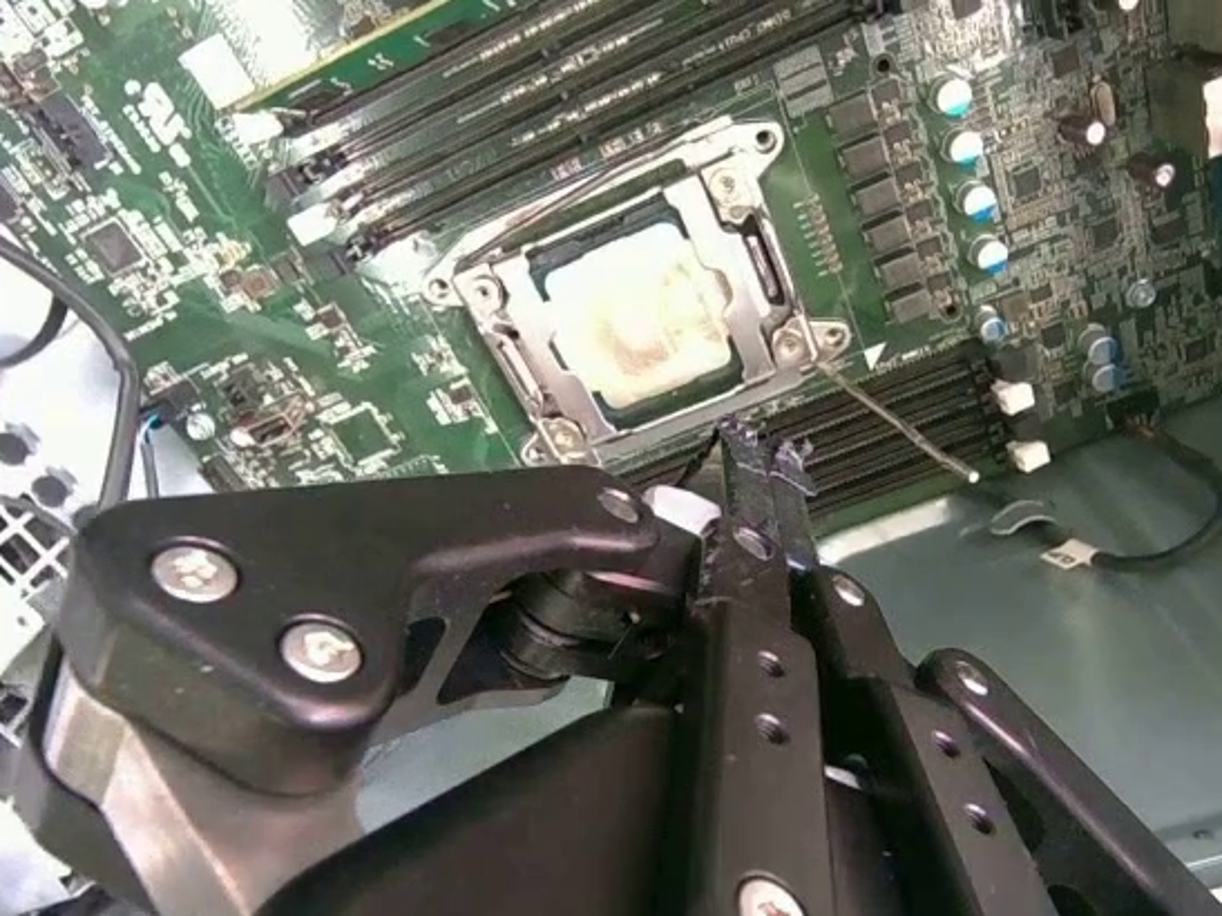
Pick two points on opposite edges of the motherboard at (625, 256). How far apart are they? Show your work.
Physical span ≈ 31.5 cm
Opposite edges: (41, 256), (1216, 256)
Span in the image = 1216 - 41 = 1175 px
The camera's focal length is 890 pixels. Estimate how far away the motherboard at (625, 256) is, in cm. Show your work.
Depth = focal length · physical span / span in the image = 890 · 31.5 / 1175 = 23.9 cm
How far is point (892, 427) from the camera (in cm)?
26.2
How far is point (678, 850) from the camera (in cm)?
6.8
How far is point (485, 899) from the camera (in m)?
0.06
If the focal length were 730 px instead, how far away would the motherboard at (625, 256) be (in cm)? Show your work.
Depth = focal length · physical span / span in the image = 730 · 31.5 / 1175 = 19.6 cm
